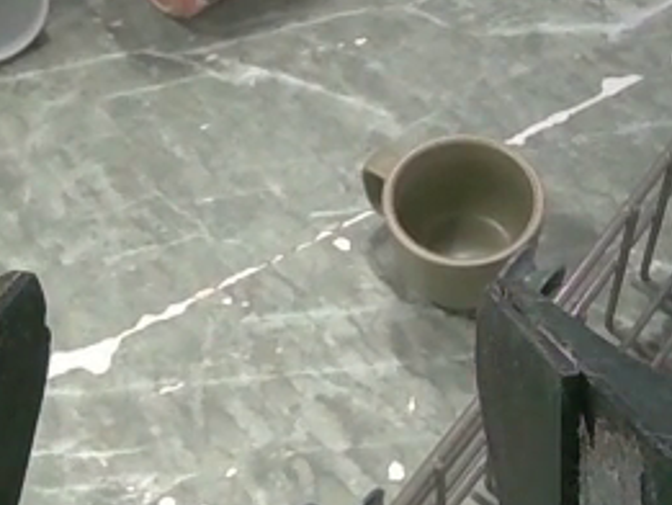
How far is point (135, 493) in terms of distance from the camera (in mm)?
428

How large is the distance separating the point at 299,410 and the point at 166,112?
7.38 inches

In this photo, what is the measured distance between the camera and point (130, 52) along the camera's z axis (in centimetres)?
56.1

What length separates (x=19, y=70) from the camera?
564 millimetres

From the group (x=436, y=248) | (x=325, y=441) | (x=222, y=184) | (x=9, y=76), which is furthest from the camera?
(x=9, y=76)

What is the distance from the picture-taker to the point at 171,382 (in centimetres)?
45.3

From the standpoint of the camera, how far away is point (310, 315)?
0.463 metres

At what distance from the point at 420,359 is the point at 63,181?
0.209 meters

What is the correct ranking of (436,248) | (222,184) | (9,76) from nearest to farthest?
(436,248) → (222,184) → (9,76)

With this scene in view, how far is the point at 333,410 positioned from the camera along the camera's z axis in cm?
43.8

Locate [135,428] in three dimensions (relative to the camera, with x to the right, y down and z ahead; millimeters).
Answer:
(-87, 76, 444)

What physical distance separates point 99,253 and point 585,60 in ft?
0.873

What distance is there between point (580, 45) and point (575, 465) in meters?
0.455

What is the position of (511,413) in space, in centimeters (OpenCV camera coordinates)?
(2.1, 2.0, 12.7)

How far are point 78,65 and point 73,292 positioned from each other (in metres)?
0.148

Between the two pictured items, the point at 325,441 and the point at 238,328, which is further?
the point at 238,328

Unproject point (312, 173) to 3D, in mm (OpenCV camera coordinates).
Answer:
(-12, -39, 503)

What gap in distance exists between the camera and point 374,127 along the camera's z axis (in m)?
0.515

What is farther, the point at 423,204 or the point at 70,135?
the point at 70,135

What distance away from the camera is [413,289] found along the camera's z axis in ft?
1.512

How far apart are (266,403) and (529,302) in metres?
0.323

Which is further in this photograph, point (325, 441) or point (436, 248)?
point (436, 248)

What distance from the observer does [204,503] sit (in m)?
0.423
